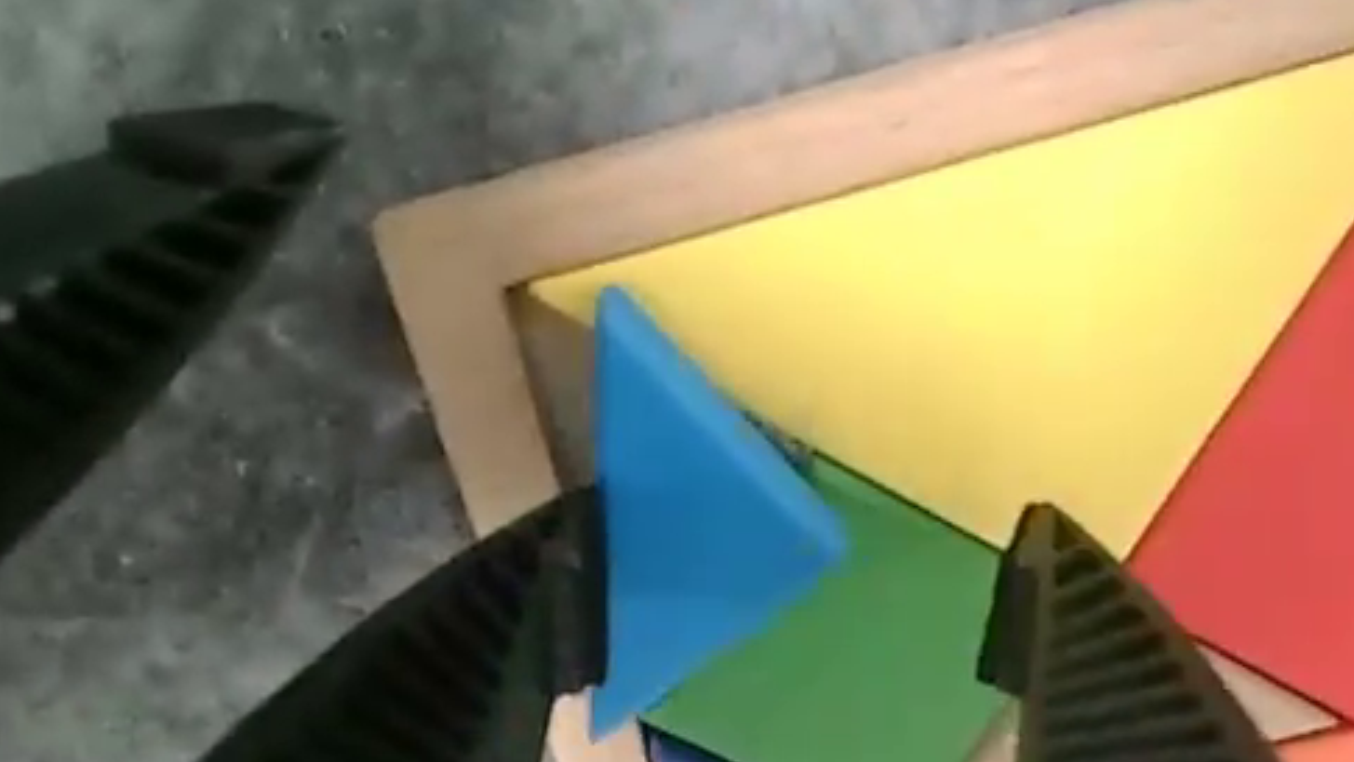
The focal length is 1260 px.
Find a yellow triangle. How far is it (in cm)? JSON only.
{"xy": [1003, 330], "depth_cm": 13.1}
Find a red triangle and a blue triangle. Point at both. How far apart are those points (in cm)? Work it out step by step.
Red triangle: at (1349, 534), depth ≈ 13.8 cm
Blue triangle: at (718, 528), depth ≈ 12.4 cm
Difference across the image ≈ 6.9 cm
Depth difference = 13.8 − 12.4 = 1.4 cm
Straight-line distance = √(difference across the image² + depth difference²) = √(6.9² + 1.4²) = 7.0 cm
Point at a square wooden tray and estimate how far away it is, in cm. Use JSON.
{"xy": [456, 249], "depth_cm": 12.9}
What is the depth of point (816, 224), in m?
0.128
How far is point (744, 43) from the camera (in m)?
0.131
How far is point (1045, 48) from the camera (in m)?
0.127
